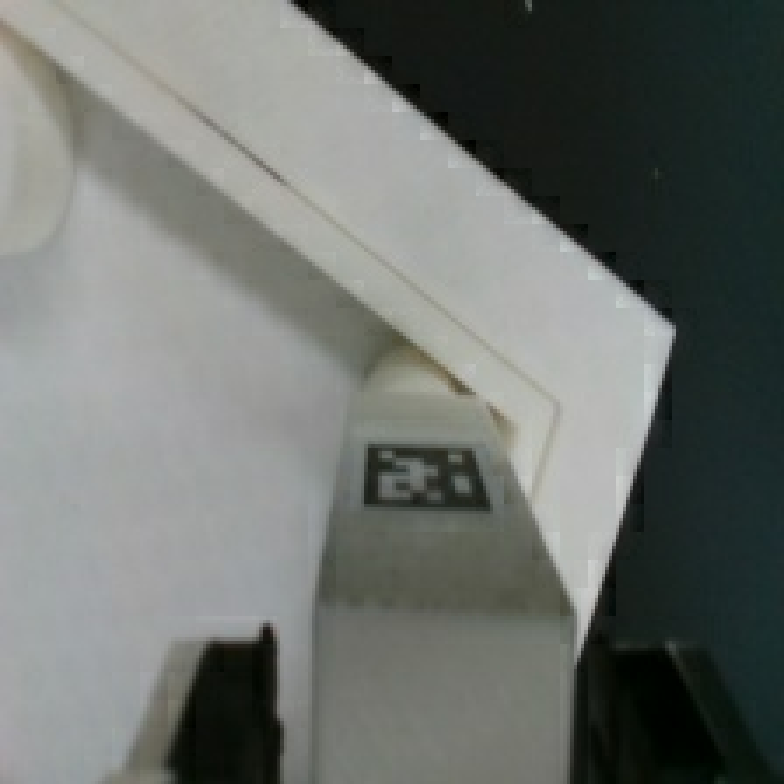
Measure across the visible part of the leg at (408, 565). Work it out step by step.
True span ≈ 2.8 cm
Edges: (323, 565), (551, 565)
Apparent span = 551 - 323 = 228 px
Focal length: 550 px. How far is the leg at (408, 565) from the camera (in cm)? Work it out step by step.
Depth = focal length × true span / apparent span = 550 × 2.8 / 228 = 6.8 cm
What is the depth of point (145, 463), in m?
0.16
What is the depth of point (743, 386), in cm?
16.6
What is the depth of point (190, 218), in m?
0.15
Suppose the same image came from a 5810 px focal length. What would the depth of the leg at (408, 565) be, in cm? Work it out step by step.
Depth = focal length × true span / apparent span = 5810 × 2.8 / 228 = 71.4 cm
